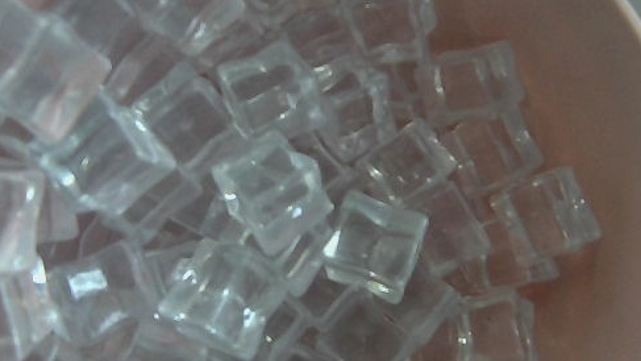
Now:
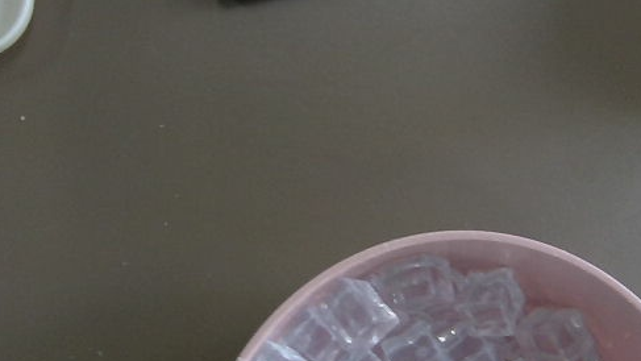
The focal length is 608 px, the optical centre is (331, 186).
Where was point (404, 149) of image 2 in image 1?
out of view
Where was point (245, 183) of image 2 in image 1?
out of view
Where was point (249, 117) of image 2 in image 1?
out of view
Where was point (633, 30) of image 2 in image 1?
out of view
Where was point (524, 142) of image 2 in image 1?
out of view
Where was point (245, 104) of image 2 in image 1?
out of view
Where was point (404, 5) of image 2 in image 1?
out of view
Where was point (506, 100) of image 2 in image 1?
out of view
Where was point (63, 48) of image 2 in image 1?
out of view
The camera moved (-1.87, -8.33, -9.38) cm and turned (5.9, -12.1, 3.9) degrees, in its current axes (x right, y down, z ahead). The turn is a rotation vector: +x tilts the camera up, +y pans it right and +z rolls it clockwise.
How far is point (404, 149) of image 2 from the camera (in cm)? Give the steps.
Same point in image 1: out of view, so can't triangulate
Depth ≈ 33.7 cm
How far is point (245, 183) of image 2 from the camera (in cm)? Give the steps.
Same point in image 1: out of view, so can't triangulate
Depth ≈ 33.0 cm
